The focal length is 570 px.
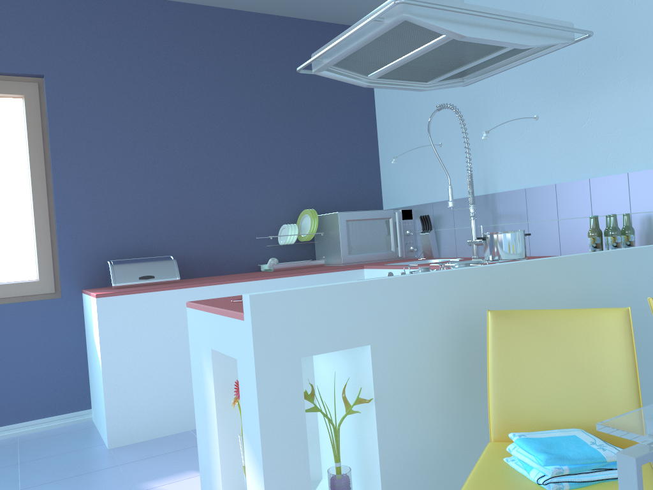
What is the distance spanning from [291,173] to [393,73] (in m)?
1.75

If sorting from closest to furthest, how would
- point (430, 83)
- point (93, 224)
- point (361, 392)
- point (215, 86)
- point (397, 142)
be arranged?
point (361, 392) → point (430, 83) → point (93, 224) → point (215, 86) → point (397, 142)

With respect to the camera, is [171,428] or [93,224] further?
[93,224]

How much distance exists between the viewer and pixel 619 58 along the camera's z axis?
2579 millimetres

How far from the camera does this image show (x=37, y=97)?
321cm

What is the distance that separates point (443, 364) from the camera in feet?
5.57

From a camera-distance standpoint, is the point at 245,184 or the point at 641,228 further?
the point at 245,184

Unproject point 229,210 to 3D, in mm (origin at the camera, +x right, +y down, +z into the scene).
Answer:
(-631, -227, 3694)

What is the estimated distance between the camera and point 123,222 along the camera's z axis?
337 cm

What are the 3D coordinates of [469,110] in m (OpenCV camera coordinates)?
(0.87, -0.81, 3.42)

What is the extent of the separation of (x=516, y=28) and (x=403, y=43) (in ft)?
1.25

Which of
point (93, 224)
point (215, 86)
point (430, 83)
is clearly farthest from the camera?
point (215, 86)

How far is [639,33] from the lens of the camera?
8.17 feet

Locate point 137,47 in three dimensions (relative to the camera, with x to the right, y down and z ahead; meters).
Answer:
(-1.15, -1.20, 3.44)

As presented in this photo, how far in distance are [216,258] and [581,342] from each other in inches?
103

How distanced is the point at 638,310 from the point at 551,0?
1.65 metres

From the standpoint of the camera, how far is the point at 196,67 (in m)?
3.61

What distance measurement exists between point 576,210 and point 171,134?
2.38 metres

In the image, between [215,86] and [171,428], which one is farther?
[215,86]

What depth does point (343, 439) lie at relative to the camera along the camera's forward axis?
68.8 inches

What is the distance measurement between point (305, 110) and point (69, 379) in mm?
2288

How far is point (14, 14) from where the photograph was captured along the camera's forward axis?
3124 mm

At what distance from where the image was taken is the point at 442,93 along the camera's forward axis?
362 cm
